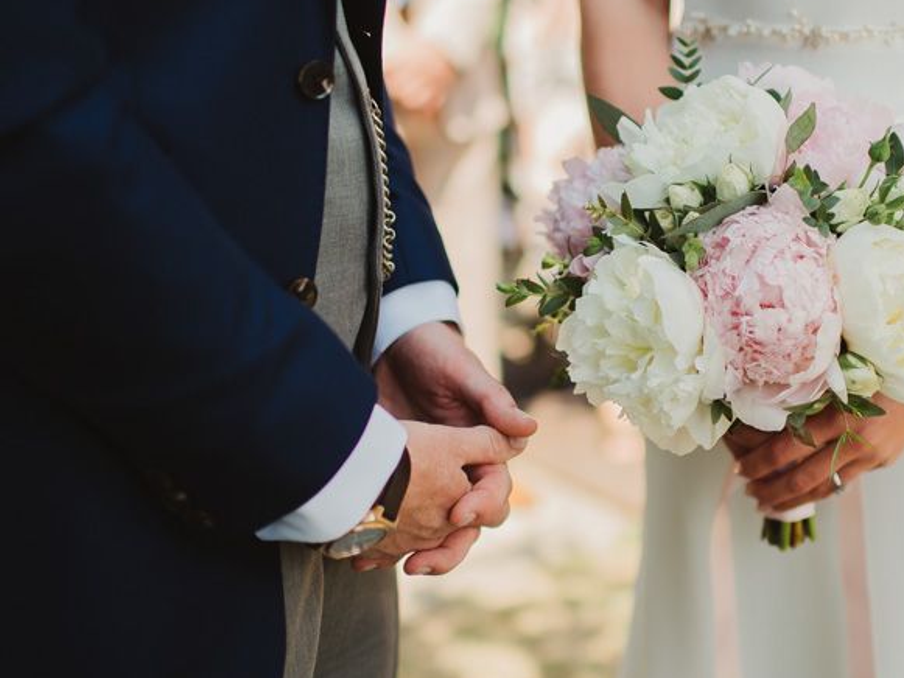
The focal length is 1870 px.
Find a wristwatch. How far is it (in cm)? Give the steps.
Location: (375, 517)
Edge pixels: (341, 559), (411, 465)
Apparent span = √((411 - 341)² + (559 - 465)²) = 117 px
Real span ≈ 7.6 cm
Distance = focal length · real span / apparent span = 1870 · 7.6 / 117 = 121.5 cm
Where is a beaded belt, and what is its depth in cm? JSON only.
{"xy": [830, 34], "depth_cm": 161.4}
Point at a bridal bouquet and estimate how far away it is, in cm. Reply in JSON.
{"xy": [775, 262], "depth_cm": 128.2}
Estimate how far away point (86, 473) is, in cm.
114.7
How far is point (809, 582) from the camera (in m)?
1.68
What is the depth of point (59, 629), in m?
1.15
